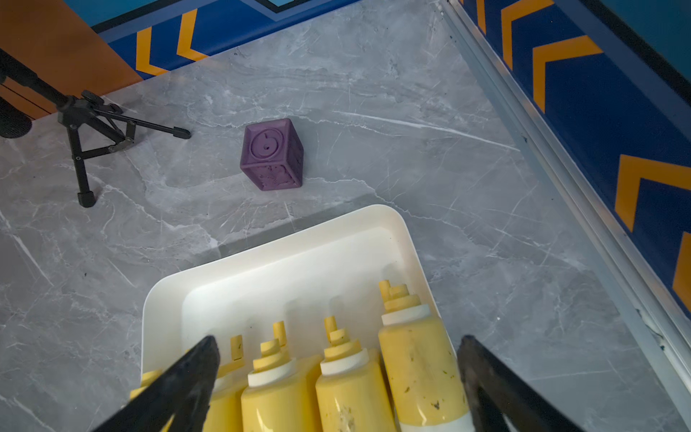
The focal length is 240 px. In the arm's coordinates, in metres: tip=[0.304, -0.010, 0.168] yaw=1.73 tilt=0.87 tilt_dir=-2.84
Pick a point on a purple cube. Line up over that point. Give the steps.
Purple cube: pixel (272, 154)
Going straight down, the gripper lands at: (360, 336)
Error right in the picture: about -0.092 m
Error up in the picture: about 0.165 m
Picture right, in the arm's axes = (cos(yaw), sin(yaw)) = (cos(1.73), sin(1.73)) = (-0.159, 0.987)
Picture up, in the arm's axes = (-sin(yaw), cos(yaw)) = (-0.987, -0.159)
Move = error right * picture right + error up * picture up = -0.092 * (-0.159, 0.987) + 0.165 * (-0.987, -0.159) = (-0.148, -0.117) m
Target = tip + move = (0.304, -0.010) + (-0.148, -0.117) = (0.156, -0.127) m
Length of the move = sqrt((-0.148)^2 + (-0.117)^2) = 0.189 m
Already lined up (within 0.02 m)? 0.189 >= 0.02, so no
